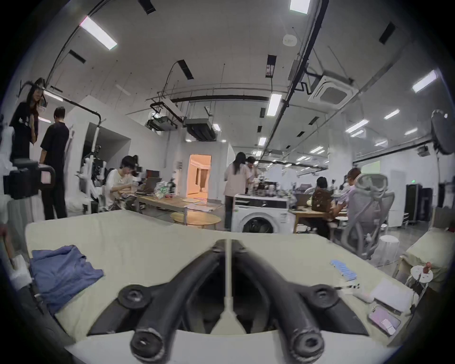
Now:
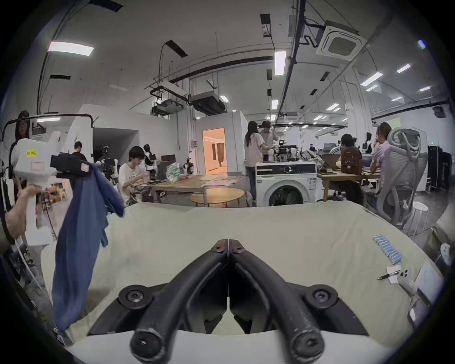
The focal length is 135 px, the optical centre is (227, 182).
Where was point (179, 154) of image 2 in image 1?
[163, 172]
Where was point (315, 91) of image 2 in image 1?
[302, 133]
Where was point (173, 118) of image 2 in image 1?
[165, 136]
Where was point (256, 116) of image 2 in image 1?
[243, 149]
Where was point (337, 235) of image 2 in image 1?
[296, 258]
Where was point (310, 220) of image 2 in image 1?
[275, 245]
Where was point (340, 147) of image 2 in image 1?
[315, 188]
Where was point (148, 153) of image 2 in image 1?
[136, 165]
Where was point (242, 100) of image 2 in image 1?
[232, 132]
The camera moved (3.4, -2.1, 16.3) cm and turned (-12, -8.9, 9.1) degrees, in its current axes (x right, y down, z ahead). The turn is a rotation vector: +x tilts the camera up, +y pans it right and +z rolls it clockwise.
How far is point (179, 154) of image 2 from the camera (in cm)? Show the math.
Match in image 1: (163, 172)
Lens distortion: too large to triangulate
Depth ≈ 596.7 cm
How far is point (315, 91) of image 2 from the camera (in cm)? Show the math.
Match in image 1: (302, 133)
Lens distortion: too large to triangulate
Depth ≈ 569.4 cm
